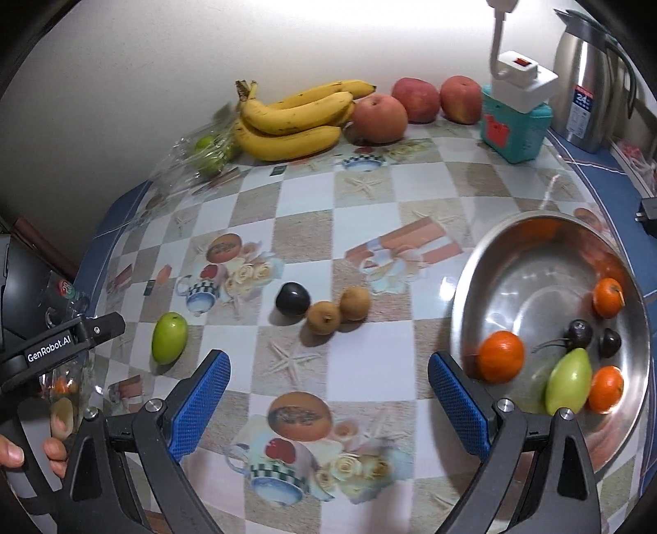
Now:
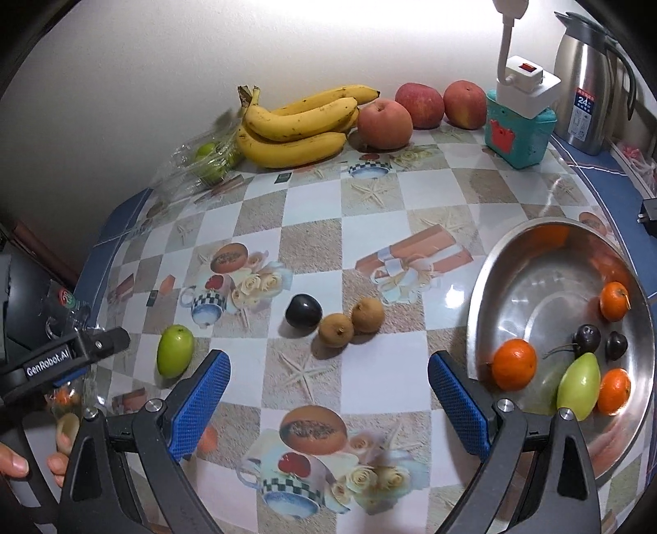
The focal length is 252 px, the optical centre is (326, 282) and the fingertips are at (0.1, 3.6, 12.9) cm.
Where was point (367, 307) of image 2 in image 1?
[355, 295]
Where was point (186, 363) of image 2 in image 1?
[179, 349]
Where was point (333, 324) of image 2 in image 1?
[320, 311]
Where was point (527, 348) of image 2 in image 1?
[515, 341]
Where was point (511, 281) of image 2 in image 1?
[501, 273]
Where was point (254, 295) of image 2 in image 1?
[246, 284]
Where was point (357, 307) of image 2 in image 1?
[345, 295]
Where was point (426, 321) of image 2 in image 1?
[413, 311]
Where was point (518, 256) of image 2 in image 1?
[508, 249]
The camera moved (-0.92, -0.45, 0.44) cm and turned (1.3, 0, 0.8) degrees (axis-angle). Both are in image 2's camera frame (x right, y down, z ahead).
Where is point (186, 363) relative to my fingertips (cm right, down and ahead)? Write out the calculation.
In image 1: (179, 349)
Lens distortion: too large to triangulate
Depth ≈ 20.9 cm
Right of the camera ≈ -13.7 cm
Down from the camera ≈ 7.9 cm
Offset = (right, down, depth) - fingertips = (-13.7, 7.9, 20.9) - (0.1, 3.6, 12.9) = (-13.8, 4.3, 8.0) cm
If I closed now, would that point be between the fingertips? no
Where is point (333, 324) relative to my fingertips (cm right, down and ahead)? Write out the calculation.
In image 1: (320, 311)
Lens distortion: small
With the camera's turn undone = (320, 311) rotated by (-1.3, 0, -0.8) degrees = (320, 317)
Shift in x = 320 - 333 = -13 px
Pixels from centre = 320 - 326 = -6 px
Depth = (focal length × move right - pixels from centre × move ahead) / shift = (252 × (-0.92) - (-6) × 0.44) / (-13) = (-231.84 - (-2.64)) / (-13) = -229.2 / (-13) = 17.6 cm
Right of the camera = (x - centre x) × depth / focal length = (333 - 326) × 17.6 / 252 = 0.5 cm
Down from the camera = (y - centre y) × depth / focal length = (324 - 282) × 17.6 / 252 = 2.9 cm
Offset = (right, down, depth) - fingertips = (0.5, 2.9, 17.6) - (0.1, 3.6, 12.9) = (0.4, -0.7, 4.7) cm
If I closed now, would that point be between the fingertips? no
